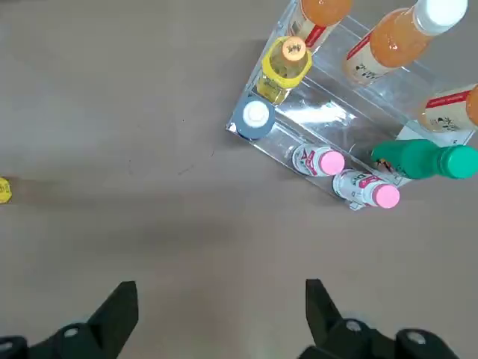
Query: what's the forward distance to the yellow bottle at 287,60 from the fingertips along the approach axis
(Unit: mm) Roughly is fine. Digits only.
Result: 211
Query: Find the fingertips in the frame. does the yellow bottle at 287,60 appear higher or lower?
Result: higher
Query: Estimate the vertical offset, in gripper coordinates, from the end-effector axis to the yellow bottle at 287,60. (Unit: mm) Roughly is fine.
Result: 175 up
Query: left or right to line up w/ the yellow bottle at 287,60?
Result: right
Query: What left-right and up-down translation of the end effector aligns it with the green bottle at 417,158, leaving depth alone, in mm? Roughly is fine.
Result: 276 right, 55 up
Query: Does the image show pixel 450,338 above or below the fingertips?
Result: below
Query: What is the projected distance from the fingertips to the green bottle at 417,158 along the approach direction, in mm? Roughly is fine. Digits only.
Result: 289
